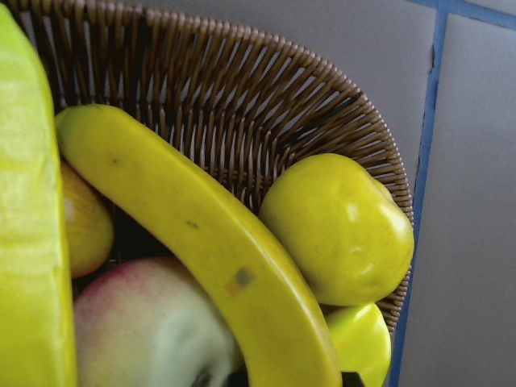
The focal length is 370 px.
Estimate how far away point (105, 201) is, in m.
0.143
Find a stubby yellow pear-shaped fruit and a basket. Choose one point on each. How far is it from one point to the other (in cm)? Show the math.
Stubby yellow pear-shaped fruit: at (339, 223), depth ≈ 16.2 cm
Basket: at (244, 100), depth ≈ 19.2 cm
Offset across the image ≈ 7.4 cm
Depth offset = 19.2 − 16.2 = 3.0 cm
Distance = √(offset across the image² + depth offset²) = √(7.4² + 3.0²) = 8.0 cm
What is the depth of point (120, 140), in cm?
13.2
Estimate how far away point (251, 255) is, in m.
0.123
